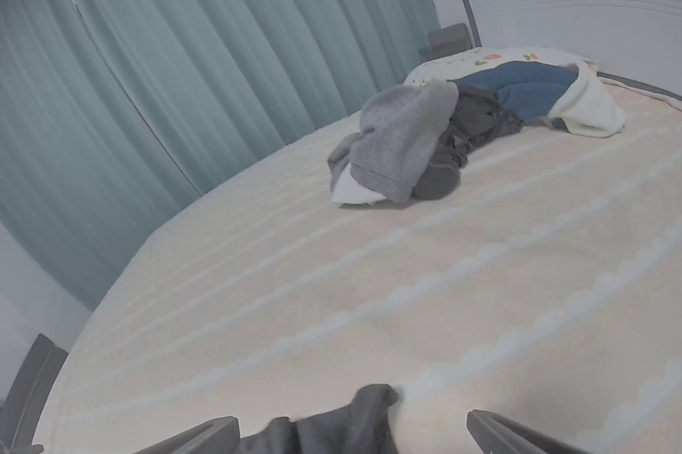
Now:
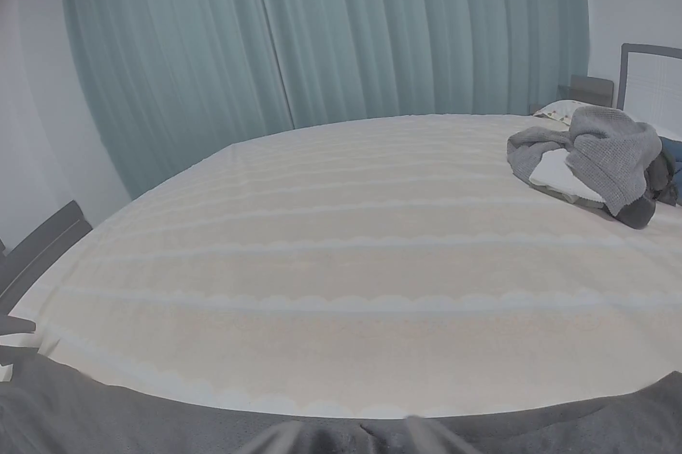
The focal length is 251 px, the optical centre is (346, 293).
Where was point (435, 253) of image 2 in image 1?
[242, 323]
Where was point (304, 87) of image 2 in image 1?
[192, 155]
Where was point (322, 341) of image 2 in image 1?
[183, 411]
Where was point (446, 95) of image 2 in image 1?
[319, 107]
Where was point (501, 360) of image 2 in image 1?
[258, 398]
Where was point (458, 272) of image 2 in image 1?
[250, 335]
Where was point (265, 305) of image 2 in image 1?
[161, 396]
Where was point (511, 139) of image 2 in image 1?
[330, 159]
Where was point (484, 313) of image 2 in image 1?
[256, 365]
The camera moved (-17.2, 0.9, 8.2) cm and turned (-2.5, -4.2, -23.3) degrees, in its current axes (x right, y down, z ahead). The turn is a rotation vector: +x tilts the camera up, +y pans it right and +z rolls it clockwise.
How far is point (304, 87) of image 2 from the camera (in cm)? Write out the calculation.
In image 1: (192, 155)
Lens distortion: too large to triangulate
Depth ~ 113.4 cm
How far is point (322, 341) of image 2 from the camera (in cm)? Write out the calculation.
In image 1: (183, 411)
Lens distortion: too large to triangulate
Depth ~ 15.3 cm
